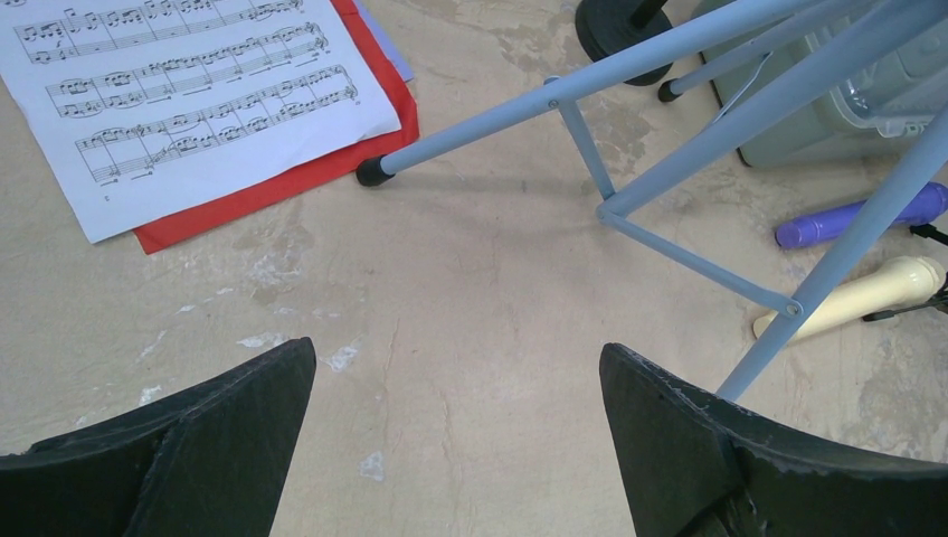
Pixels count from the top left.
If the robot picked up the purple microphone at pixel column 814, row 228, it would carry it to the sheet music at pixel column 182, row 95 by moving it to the left in the frame.
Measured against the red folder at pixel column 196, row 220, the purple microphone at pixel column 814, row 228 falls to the right in the image.
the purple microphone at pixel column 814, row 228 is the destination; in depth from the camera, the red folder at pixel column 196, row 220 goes farther
